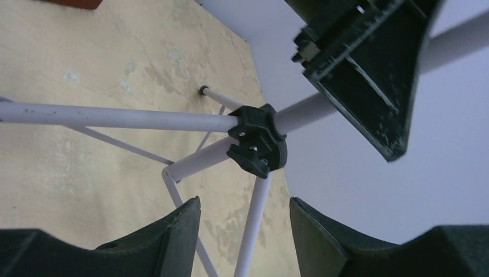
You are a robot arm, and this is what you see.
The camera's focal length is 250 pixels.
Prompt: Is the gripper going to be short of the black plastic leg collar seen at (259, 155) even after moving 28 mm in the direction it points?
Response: yes

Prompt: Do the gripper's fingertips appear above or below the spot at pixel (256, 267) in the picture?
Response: above

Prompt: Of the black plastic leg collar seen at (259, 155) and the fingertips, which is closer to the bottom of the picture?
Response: the fingertips

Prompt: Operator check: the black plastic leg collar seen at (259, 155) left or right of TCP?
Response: right

